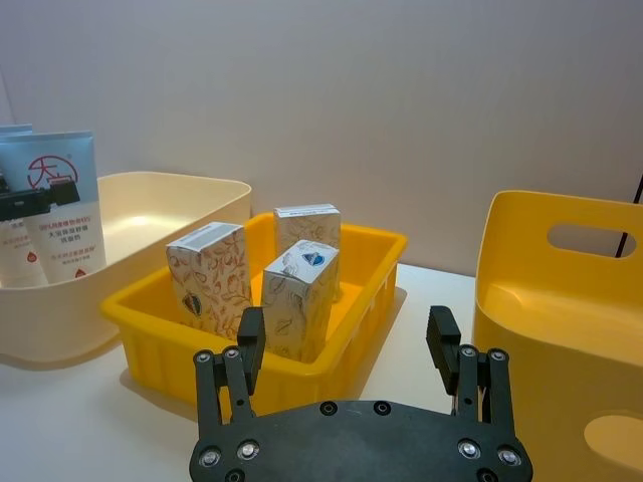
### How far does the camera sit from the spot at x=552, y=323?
Somewhere near 40 cm.

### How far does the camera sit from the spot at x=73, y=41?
Somewhere near 61 cm.

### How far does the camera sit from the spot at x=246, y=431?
Somewhere near 11 cm.

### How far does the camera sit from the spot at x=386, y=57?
Somewhere near 44 cm.

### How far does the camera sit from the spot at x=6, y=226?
Somewhere near 39 cm.

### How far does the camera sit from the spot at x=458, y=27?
Somewhere near 40 cm.

